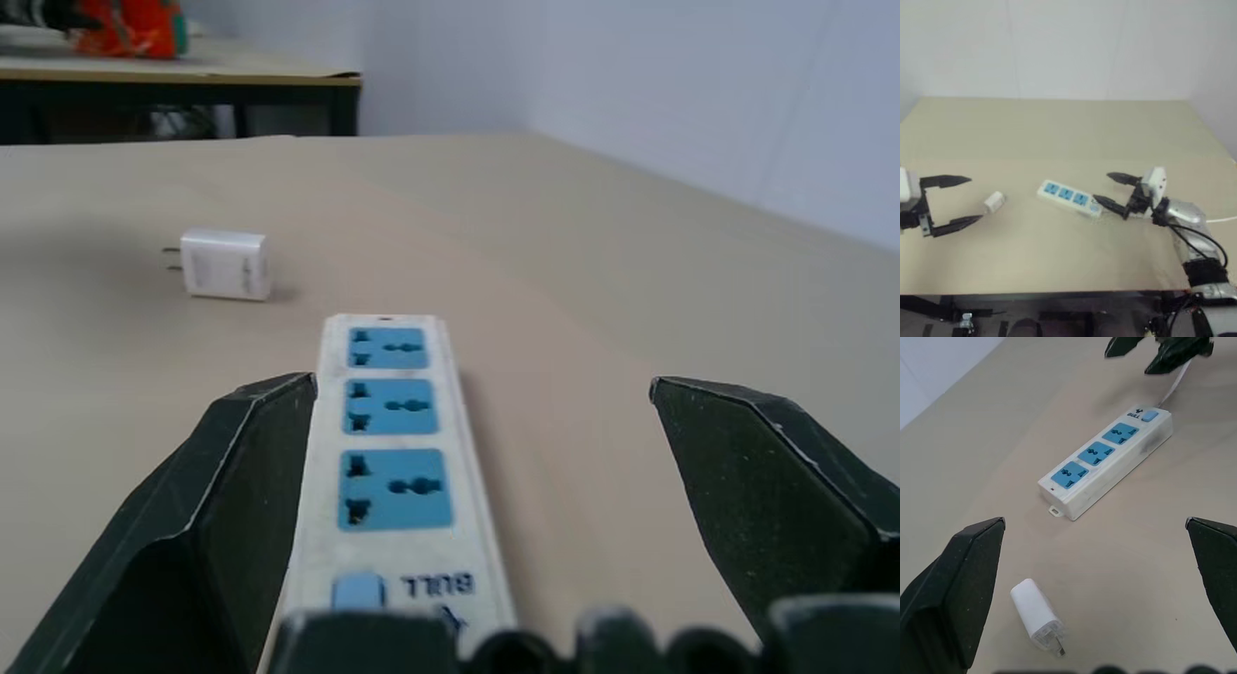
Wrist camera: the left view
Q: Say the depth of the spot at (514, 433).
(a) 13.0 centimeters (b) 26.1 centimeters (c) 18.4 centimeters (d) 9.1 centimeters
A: b
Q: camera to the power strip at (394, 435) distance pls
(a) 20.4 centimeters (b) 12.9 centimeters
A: a
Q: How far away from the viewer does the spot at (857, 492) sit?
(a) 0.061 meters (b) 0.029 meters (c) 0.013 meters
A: a
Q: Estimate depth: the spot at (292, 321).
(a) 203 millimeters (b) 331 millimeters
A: b
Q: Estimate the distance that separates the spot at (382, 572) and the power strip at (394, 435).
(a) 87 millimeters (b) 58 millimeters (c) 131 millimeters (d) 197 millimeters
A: b
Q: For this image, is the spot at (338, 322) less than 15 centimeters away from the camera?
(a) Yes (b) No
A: b
